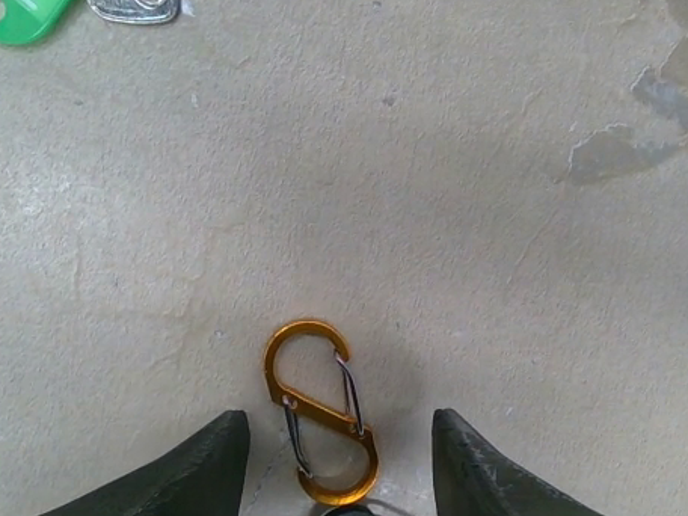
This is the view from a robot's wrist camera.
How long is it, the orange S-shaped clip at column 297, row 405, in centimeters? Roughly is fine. 5
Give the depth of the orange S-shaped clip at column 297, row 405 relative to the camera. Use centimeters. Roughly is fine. 15
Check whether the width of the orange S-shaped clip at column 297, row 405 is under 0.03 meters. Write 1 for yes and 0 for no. 1
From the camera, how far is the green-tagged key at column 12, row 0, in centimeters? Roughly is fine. 12
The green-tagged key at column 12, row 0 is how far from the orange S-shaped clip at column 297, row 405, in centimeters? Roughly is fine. 11
